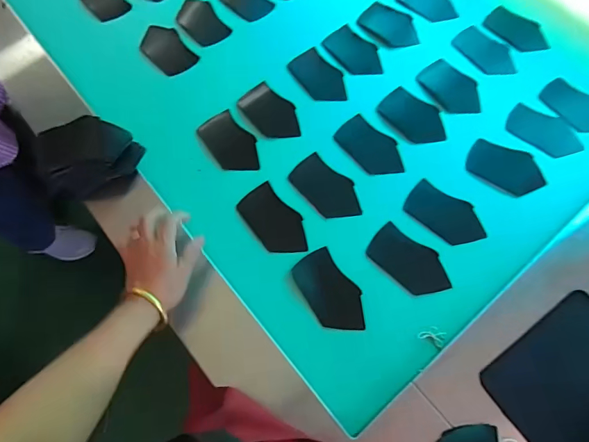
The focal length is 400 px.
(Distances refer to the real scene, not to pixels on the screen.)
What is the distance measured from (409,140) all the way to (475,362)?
1.209ft

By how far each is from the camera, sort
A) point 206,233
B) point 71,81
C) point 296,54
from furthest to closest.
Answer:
1. point 296,54
2. point 71,81
3. point 206,233

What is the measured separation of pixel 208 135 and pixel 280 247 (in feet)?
1.05

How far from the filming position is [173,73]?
755mm

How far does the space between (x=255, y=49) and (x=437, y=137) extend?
0.39 metres

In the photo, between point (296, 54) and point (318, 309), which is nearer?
point (318, 309)

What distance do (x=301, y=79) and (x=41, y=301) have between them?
1.20 m

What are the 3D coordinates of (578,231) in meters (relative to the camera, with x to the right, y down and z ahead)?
(0.436, 0.017, 0.608)

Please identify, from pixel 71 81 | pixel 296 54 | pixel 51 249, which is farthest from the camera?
pixel 51 249

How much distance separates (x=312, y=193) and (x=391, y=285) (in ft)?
0.64

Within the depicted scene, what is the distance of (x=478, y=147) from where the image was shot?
694 millimetres

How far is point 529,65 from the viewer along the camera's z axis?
2.509ft

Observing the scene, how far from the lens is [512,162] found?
26.28 inches

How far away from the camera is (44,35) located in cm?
75.8

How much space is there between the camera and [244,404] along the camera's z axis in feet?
1.53

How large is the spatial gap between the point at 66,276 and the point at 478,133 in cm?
136.2

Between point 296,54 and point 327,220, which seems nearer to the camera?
point 327,220

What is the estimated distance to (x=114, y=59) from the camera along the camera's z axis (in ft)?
2.47

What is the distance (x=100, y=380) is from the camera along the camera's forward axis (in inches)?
15.85

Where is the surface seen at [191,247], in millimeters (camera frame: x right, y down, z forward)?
(-138, 36, 529)

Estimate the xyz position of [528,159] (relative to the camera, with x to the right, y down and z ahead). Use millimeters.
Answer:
(393, -103, 665)

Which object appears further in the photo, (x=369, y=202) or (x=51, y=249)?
(x=51, y=249)

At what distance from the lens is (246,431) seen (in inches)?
16.91
